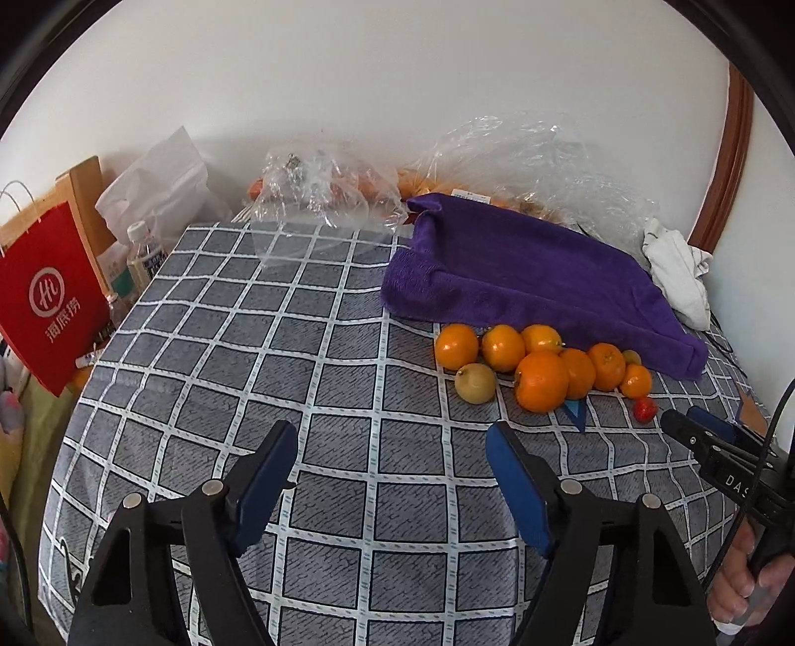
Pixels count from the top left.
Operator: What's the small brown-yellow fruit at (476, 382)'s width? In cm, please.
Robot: 2.7 centimetres.
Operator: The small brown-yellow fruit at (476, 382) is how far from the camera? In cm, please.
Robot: 18.4 centimetres.
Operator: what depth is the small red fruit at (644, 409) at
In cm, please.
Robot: 18.9 centimetres.
